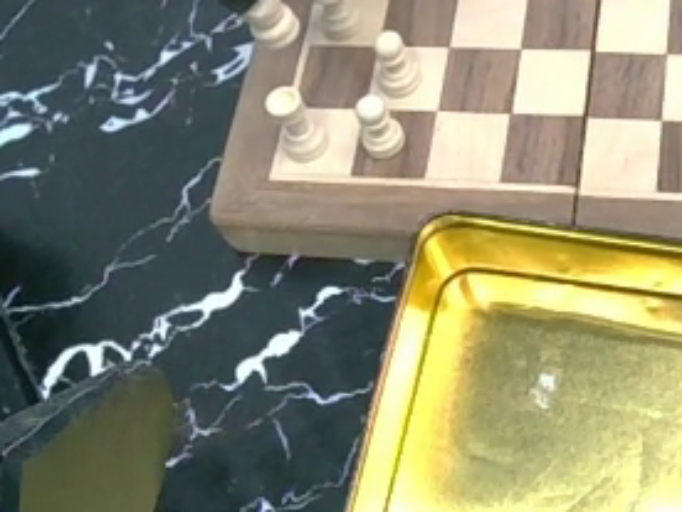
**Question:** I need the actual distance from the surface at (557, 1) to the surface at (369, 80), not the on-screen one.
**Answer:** About 8.3 centimetres

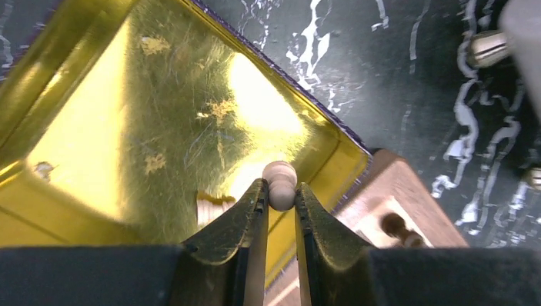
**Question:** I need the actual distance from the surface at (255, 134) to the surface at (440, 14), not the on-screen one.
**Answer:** About 15.7 centimetres

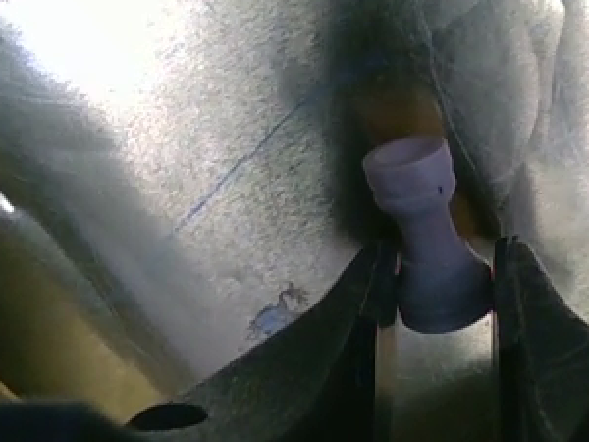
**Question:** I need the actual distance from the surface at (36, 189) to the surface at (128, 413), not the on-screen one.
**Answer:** About 4.9 centimetres

